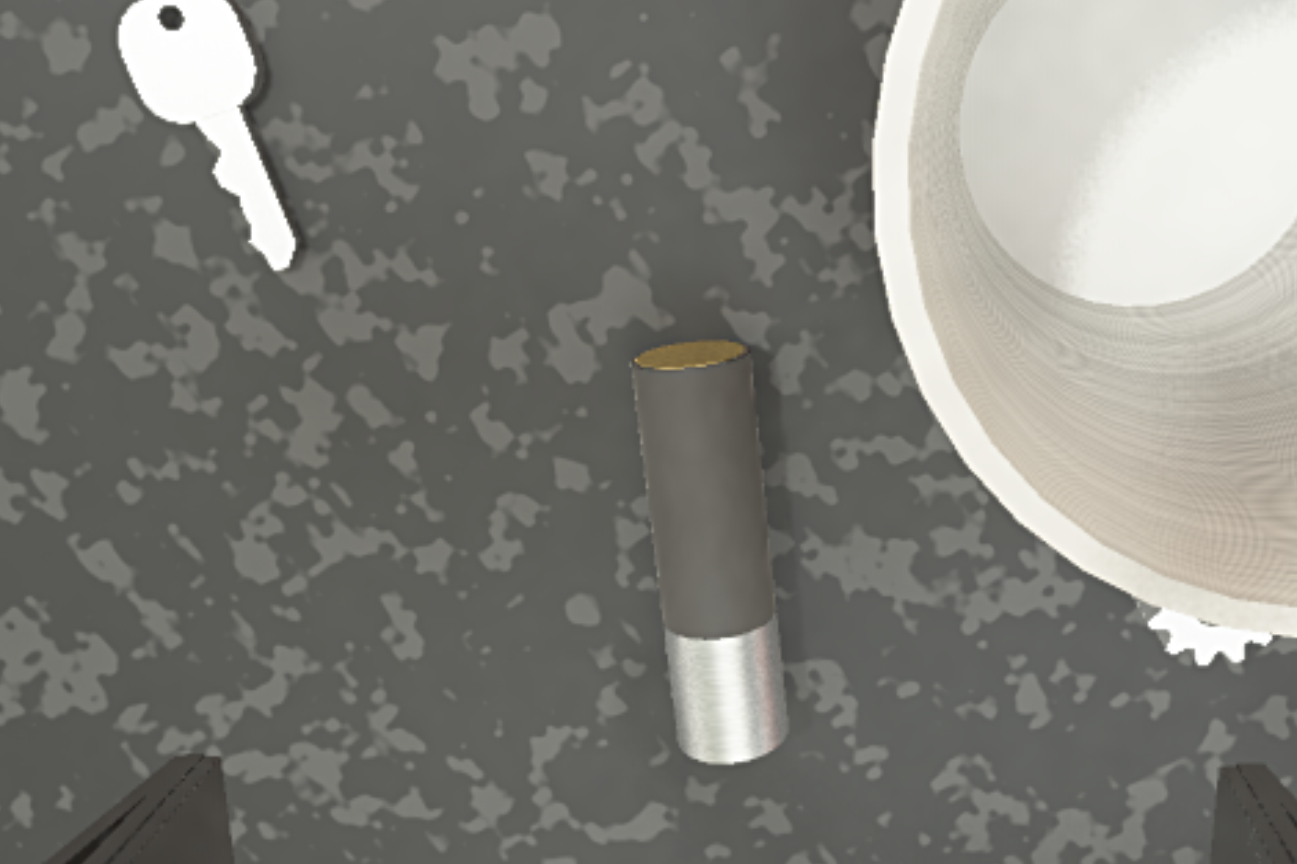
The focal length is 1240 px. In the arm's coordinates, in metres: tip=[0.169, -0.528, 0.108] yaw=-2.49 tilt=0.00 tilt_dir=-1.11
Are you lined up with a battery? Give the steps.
Battery: pixel (713, 547)
Where the gripper would land: (755, 555)
Offset right in the picture ≈ -0.006 m
Offset up in the picture ≈ 0.003 m
Picture right, in the arm's axes = (cos(yaw), sin(yaw)) = (cos(-2.49), sin(-2.49)) = (-0.795, -0.606)
Picture up, in the arm's axes = (-sin(yaw), cos(yaw)) = (0.606, -0.795)
Move = offset right * picture right + offset up * picture up = -0.006 * (-0.795, -0.606) + 0.003 * (0.606, -0.795) = (0.007, 0.001) m
New position = tip + move = (0.169, -0.528) + (0.007, 0.001) = (0.176, -0.527) m
Length of the move = sqrt(0.007^2 + 0.001^2) = 0.007 m
Lined up (within 0.02 m)? 0.007 < 0.02, so yes
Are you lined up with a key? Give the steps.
Key: pixel (213, 97)
Where the gripper would land: (755, 555)
Offset right in the picture ≈ -0.081 m
Offset up in the picture ≈ 0.068 m
Picture right, in the arm's axes = (cos(yaw), sin(yaw)) = (cos(-2.49), sin(-2.49)) = (-0.795, -0.606)
Picture up, in the arm's axes = (-sin(yaw), cos(yaw)) = (0.606, -0.795)
Move = offset right * picture right + offset up * picture up = -0.081 * (-0.795, -0.606) + 0.068 * (0.606, -0.795) = (0.106, -0.005) m
New position = tip + move = (0.169, -0.528) + (0.106, -0.005) = (0.275, -0.533) m
Length of the move = sqrt(0.106^2 + (-0.005)^2) = 0.106 m
Lined up (within 0.02 m)? 0.106 >= 0.02, so no
